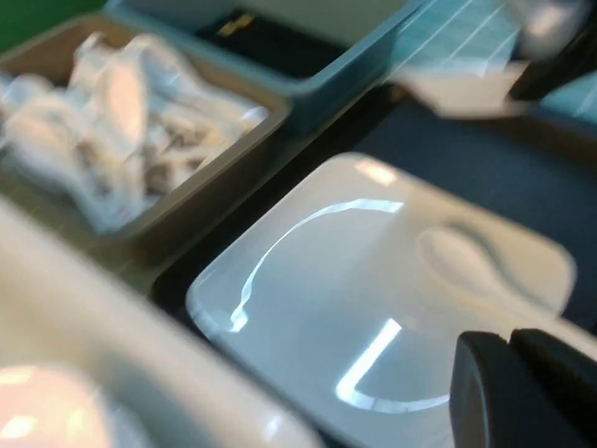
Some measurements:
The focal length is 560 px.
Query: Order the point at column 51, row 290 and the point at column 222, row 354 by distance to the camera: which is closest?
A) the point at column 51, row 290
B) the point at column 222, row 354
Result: A) the point at column 51, row 290
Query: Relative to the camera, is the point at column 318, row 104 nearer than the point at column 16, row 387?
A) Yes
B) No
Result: B) No
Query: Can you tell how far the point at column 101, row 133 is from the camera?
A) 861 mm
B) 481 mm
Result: B) 481 mm
